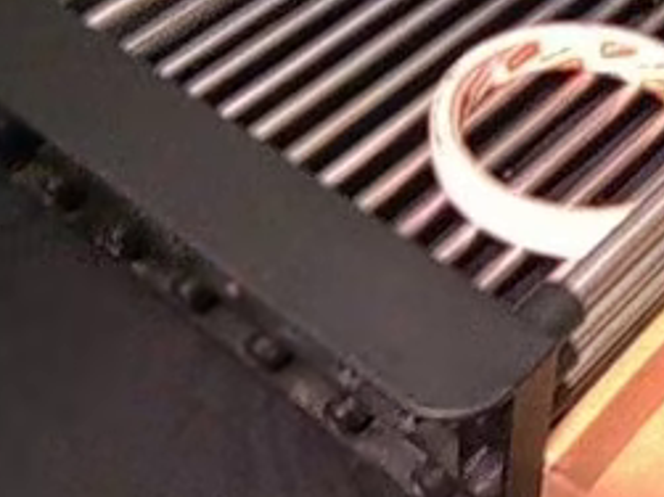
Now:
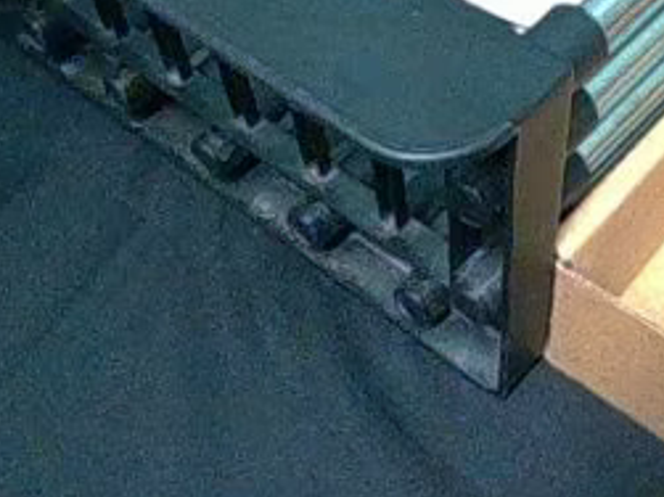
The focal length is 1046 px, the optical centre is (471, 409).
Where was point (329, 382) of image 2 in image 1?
out of view
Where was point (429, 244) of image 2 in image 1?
[441, 438]
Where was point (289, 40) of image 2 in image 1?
[344, 320]
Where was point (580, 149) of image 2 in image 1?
[565, 379]
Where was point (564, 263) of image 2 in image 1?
[551, 467]
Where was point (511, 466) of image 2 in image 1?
out of view
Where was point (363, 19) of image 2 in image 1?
[400, 304]
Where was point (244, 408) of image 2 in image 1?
out of view
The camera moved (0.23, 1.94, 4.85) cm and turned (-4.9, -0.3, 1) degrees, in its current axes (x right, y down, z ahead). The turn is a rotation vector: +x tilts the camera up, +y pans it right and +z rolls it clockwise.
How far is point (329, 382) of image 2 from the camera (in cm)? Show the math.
Same point in image 1: out of view, so can't triangulate
Estimated depth ≈ 22.3 cm
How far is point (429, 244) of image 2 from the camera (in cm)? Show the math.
Same point in image 1: (441, 438)
Lens distortion: small
Corrected for the turn = (441, 438) rotated by (4.9, 0.3, -1) degrees = (446, 349)
Shift in y = 349 - 244 = 105 px
Pixels from centre = 349 - 409 = -60 px
Depth = (focal length · move down - pixels from centre · move ahead) / shift = (1046 · 1.94 - (-60) · 4.85) / 105 = (2029.24 - (-291)) / 105 = 2320.24 / 105 = 22.1 cm
